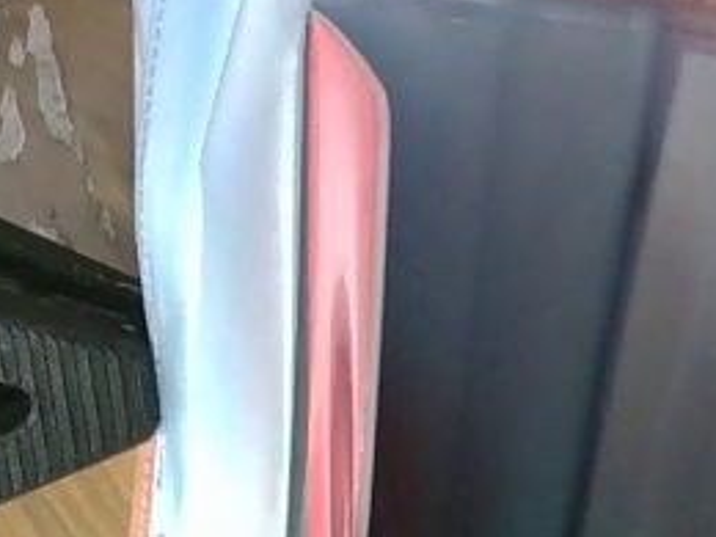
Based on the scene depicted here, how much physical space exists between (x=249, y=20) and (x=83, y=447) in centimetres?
5.8

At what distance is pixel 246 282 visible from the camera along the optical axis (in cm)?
12.0

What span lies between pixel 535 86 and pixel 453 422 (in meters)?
0.033

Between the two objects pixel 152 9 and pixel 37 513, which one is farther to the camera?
pixel 37 513

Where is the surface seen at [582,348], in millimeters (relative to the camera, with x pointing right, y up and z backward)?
(18, -7, -89)

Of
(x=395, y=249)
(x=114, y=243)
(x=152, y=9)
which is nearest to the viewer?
(x=395, y=249)

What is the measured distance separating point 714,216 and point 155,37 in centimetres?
7.8

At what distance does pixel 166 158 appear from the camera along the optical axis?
129 millimetres

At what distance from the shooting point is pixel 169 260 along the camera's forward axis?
0.130 meters

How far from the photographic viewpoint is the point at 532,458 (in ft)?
0.314

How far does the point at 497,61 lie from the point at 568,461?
1.37 inches

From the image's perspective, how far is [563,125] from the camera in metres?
0.088

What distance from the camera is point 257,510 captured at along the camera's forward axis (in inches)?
5.00

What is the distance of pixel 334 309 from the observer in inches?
4.14

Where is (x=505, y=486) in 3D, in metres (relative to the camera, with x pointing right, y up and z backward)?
(0.013, -0.020, -0.099)

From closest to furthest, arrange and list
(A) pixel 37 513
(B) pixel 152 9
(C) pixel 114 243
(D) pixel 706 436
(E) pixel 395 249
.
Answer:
(D) pixel 706 436 < (E) pixel 395 249 < (B) pixel 152 9 < (C) pixel 114 243 < (A) pixel 37 513

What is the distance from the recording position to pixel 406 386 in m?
0.107

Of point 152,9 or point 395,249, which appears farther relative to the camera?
point 152,9

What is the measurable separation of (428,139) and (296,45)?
2.0cm

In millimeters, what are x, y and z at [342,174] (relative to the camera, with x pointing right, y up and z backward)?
(-1, 9, -102)

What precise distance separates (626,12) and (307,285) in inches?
1.77

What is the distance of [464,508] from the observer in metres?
0.104

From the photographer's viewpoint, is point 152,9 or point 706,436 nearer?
point 706,436
